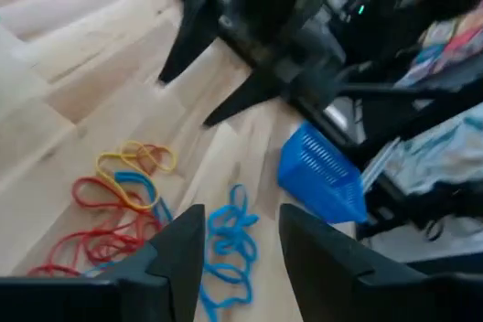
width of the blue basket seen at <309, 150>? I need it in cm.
16.9 centimeters

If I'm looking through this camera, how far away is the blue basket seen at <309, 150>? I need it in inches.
Maybe 20.3 inches.

